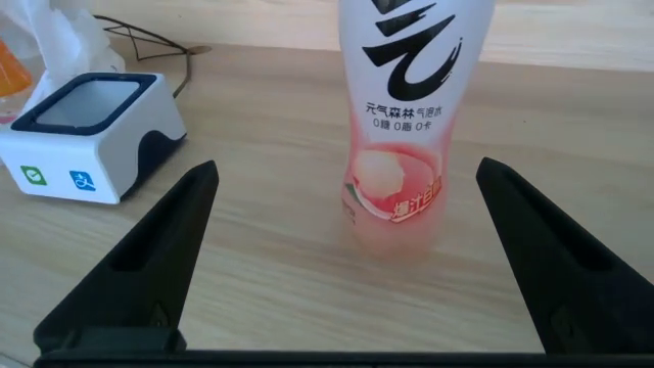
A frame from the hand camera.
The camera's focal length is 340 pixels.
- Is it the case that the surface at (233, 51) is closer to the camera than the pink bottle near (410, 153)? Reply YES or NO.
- NO
